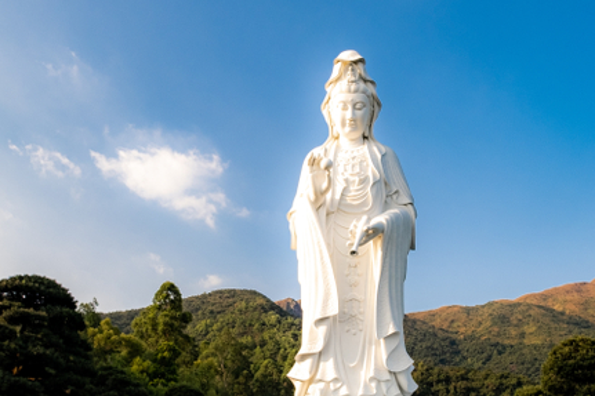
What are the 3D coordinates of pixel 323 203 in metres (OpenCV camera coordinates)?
(1.34, 0.36, 35.43)

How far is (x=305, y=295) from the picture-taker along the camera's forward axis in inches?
1364

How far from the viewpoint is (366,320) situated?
34940mm

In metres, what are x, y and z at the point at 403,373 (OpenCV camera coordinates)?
(5.20, 8.54, 33.95)

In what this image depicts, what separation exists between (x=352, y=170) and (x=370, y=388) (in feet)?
35.0

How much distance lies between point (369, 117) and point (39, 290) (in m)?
23.8

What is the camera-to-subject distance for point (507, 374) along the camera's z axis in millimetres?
71026

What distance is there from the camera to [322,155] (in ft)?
118

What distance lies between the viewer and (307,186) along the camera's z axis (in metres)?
35.4

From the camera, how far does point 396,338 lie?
33.7 metres

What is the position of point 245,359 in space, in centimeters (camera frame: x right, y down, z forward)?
(-404, 1262, 5503)

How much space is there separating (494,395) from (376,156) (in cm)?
3852

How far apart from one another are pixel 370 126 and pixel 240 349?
81.1 ft

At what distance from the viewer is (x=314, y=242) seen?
113 feet

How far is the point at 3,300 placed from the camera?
16018 millimetres

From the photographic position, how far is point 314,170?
35.5m
